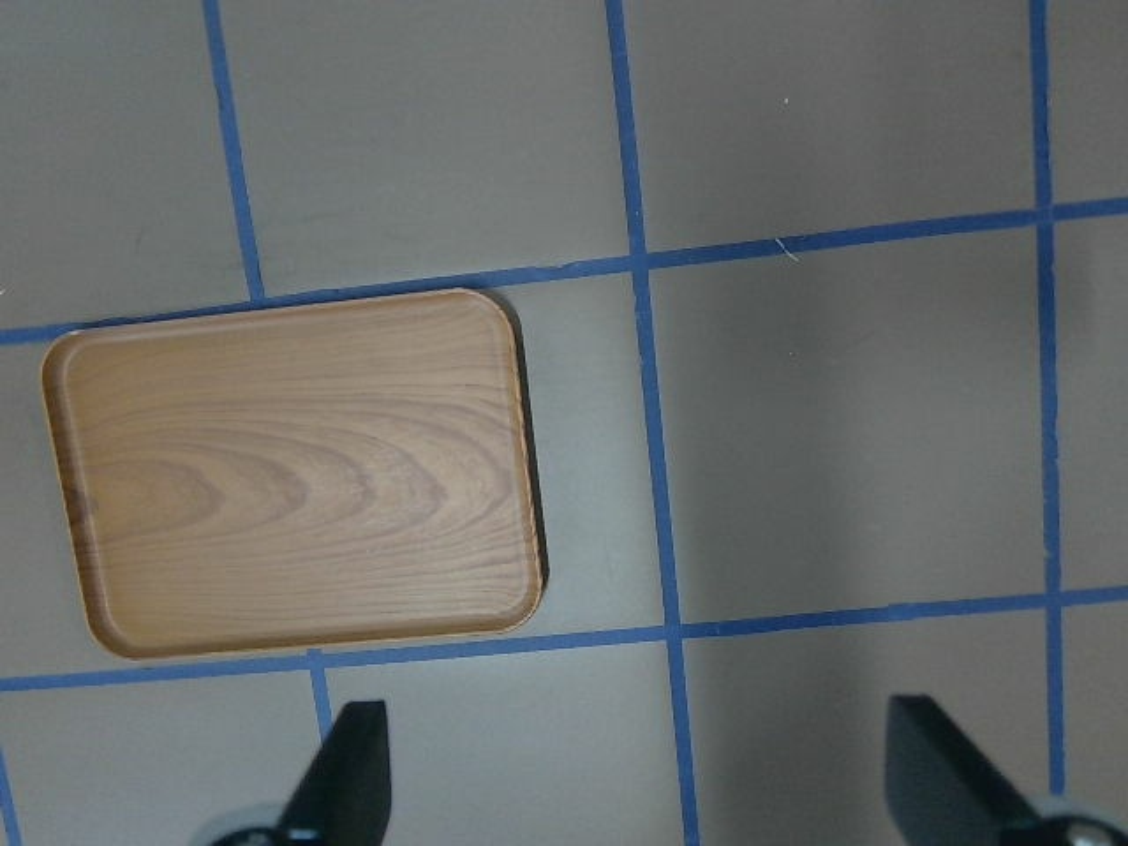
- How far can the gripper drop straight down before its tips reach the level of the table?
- The fingertips are 0.365 m off the table.
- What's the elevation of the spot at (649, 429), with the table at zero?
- Measured up from the table, the spot at (649, 429) is at 0.000 m.
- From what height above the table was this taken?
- The camera is 0.516 m above the table.
